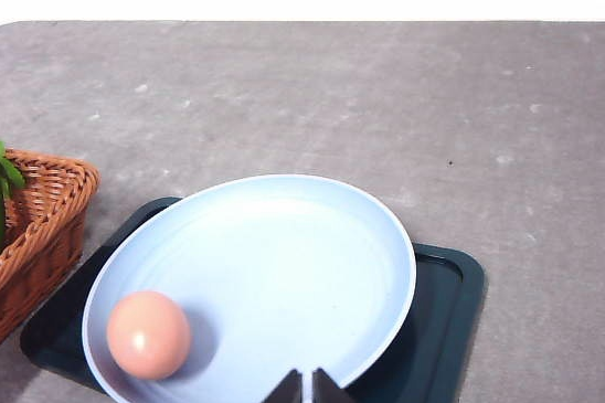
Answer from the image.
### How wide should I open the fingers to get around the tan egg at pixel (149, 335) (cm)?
Roughly 4.4cm.

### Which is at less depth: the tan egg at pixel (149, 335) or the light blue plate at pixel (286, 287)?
The tan egg.

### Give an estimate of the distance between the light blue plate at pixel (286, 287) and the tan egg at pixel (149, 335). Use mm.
~93mm

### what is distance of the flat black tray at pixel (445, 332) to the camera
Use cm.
Close to 28.2cm.

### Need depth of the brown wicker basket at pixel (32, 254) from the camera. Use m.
It's about 0.302m away.

